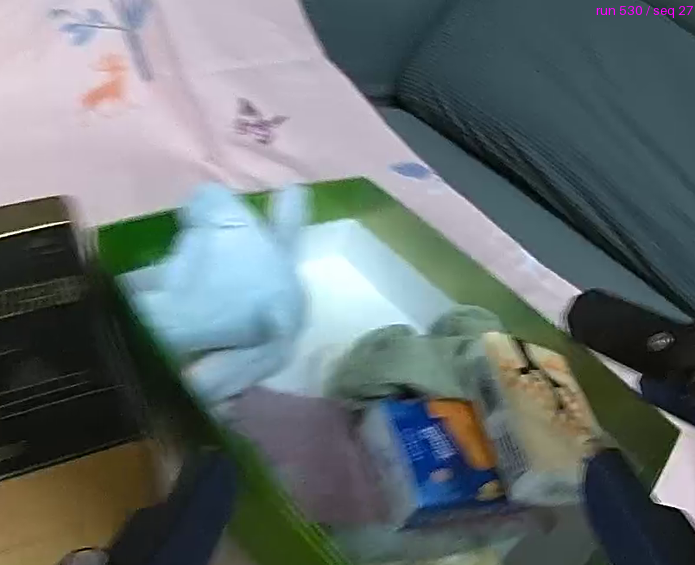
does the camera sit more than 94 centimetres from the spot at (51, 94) No
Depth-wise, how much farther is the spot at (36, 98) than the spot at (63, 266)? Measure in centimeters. 24.1 centimetres
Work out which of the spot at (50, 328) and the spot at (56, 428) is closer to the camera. The spot at (56, 428)
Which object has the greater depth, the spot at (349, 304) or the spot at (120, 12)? The spot at (120, 12)
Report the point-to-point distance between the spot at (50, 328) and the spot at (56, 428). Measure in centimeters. 4.3 centimetres
